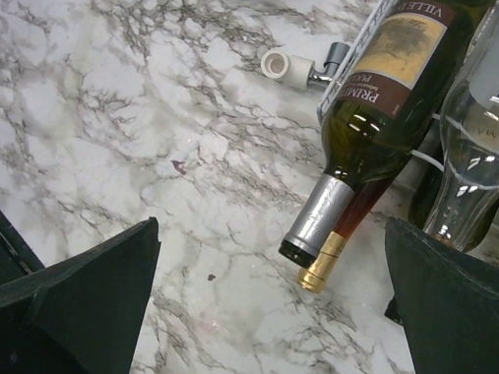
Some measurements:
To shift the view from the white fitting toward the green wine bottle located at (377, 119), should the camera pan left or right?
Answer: right
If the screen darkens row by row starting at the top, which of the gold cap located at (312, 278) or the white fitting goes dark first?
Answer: the white fitting
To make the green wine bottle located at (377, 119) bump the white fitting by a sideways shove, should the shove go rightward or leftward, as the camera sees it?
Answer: leftward
